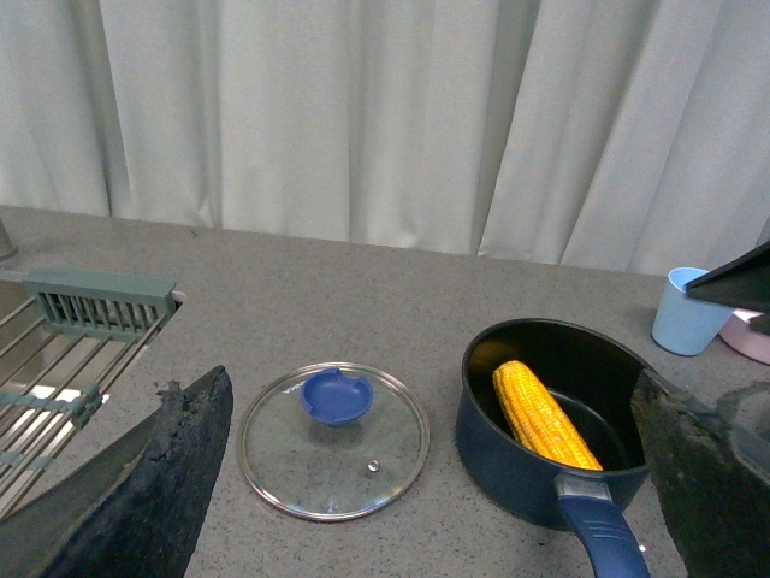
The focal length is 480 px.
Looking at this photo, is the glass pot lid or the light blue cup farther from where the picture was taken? The light blue cup.
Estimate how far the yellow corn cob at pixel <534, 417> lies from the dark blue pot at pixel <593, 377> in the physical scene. 0.102 meters.
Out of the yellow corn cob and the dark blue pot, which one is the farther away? The dark blue pot.
